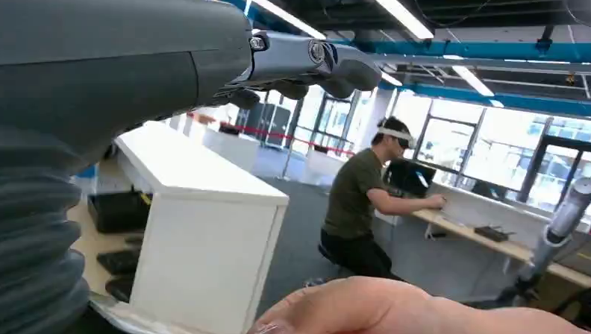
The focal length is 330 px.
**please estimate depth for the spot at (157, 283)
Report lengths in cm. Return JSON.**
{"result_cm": 47.5}

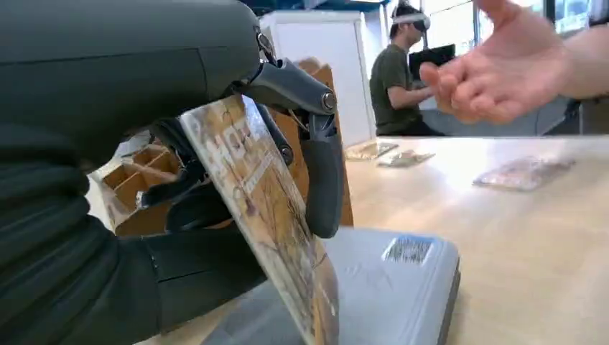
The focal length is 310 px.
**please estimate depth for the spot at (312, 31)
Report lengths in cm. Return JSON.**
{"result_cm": 60.5}

